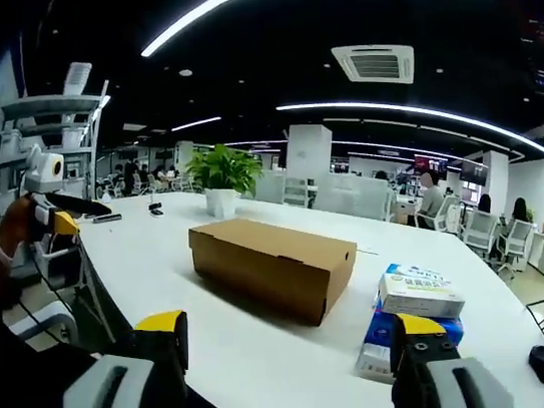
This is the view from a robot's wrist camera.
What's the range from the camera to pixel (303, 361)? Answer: about 199 mm
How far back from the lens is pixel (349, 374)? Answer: about 171 mm
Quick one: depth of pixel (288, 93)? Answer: about 3808 mm
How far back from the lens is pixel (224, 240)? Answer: about 348 mm
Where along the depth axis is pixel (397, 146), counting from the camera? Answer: about 4705 mm
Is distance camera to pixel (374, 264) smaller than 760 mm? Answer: yes
